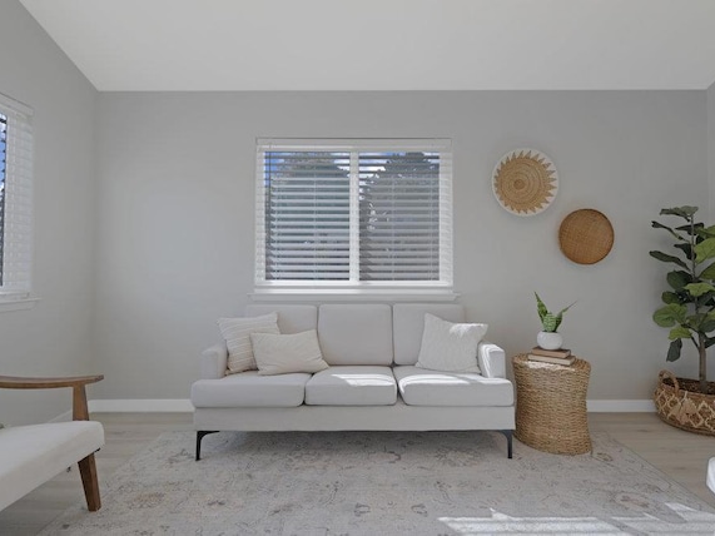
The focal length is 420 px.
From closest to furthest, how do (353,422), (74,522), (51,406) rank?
(74,522) → (353,422) → (51,406)

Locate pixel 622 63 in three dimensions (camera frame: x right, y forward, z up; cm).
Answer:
(211, 333, 163)

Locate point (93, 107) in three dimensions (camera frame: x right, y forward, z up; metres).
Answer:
(-2.26, 3.59, 1.38)

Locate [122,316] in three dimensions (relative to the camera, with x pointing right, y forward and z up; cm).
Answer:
(-203, 361, -42)

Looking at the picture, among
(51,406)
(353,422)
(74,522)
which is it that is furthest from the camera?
(51,406)

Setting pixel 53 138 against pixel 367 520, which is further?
pixel 53 138

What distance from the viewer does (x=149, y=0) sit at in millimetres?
2838

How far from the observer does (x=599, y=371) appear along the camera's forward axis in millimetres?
3592

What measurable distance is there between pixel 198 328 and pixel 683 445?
3760mm

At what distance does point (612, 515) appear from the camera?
2.08 m

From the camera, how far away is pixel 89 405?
11.6ft

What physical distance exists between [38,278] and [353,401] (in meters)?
2.45

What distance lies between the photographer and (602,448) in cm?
283

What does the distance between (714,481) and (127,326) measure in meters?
3.90

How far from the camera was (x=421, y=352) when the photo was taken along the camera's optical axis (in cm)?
316

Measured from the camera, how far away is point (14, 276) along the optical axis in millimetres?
2884

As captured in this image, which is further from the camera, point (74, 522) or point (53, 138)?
point (53, 138)

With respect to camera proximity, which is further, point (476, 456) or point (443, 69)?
point (443, 69)

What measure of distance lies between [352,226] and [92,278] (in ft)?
7.50

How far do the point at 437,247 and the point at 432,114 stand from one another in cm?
115

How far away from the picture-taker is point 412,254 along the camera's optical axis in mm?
3719

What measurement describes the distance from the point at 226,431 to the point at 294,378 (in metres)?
0.63

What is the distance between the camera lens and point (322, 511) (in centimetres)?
211
